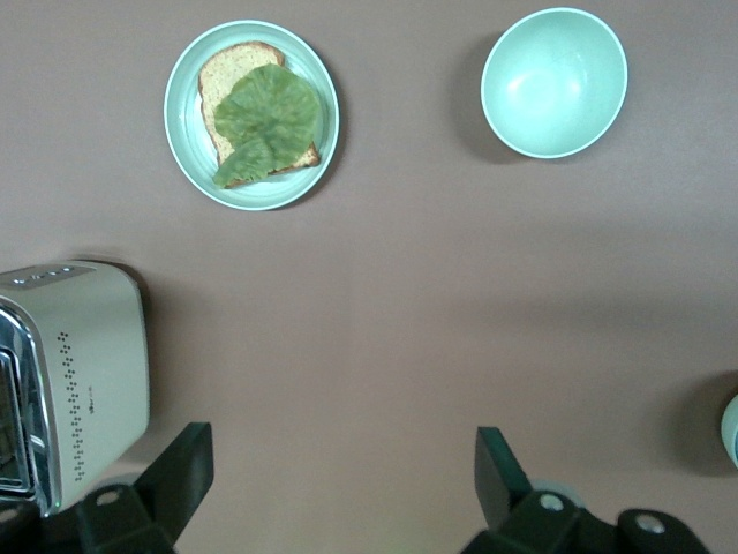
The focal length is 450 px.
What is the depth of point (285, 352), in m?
0.57
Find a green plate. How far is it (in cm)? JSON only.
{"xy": [190, 144], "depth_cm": 51.1}
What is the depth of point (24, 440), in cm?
43.1
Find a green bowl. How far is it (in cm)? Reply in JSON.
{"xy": [555, 77], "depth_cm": 45.9}
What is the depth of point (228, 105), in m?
0.48
